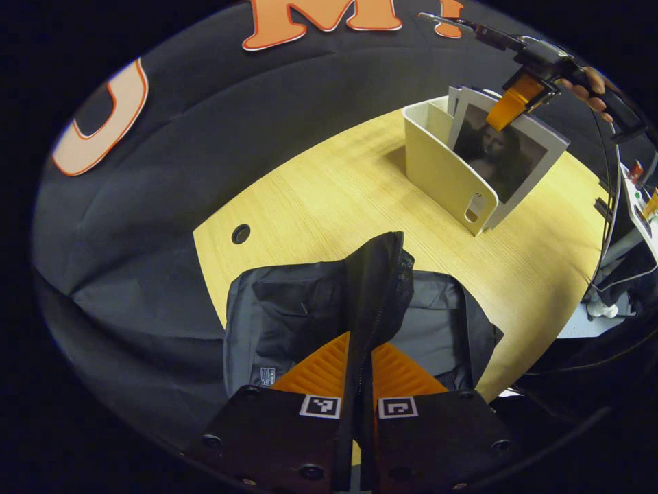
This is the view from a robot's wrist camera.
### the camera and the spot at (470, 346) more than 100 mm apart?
Yes.

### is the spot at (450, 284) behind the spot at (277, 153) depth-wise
No.

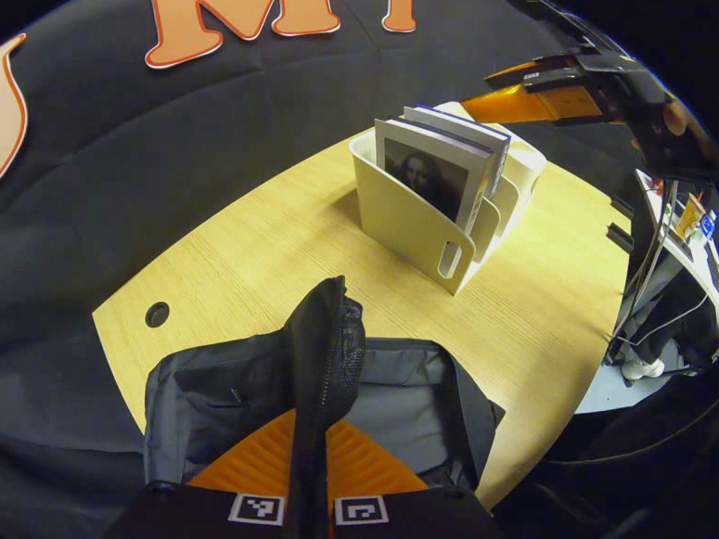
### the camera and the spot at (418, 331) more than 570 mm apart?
No.

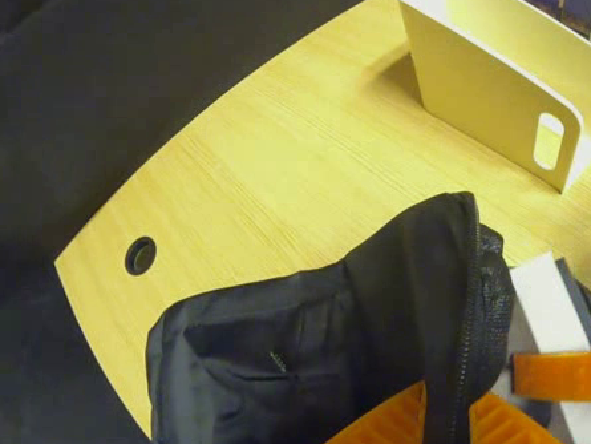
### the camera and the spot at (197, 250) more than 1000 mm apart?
No.

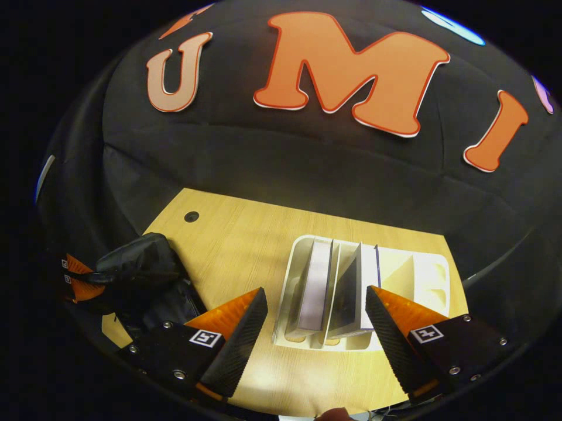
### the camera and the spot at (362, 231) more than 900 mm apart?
No.

